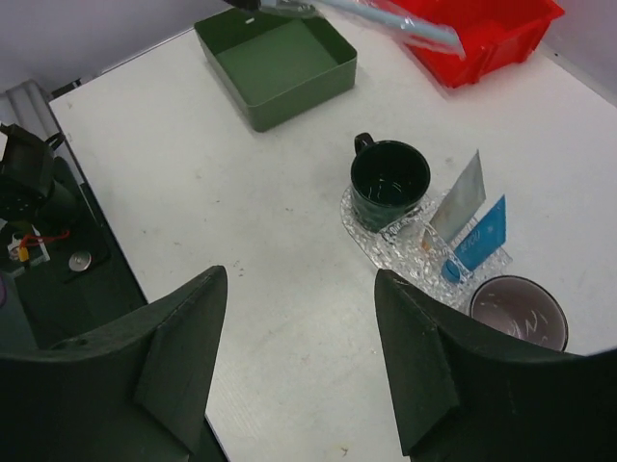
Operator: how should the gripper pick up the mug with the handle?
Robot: pinch the rim or grab the handle gently
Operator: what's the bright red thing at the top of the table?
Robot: it's a red plastic bin or tray.
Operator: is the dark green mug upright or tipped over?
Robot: it's standing upright with its opening facing up.
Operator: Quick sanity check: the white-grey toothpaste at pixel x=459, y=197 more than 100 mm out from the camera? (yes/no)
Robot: Yes.
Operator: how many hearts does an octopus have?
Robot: an octopus has three hearts.
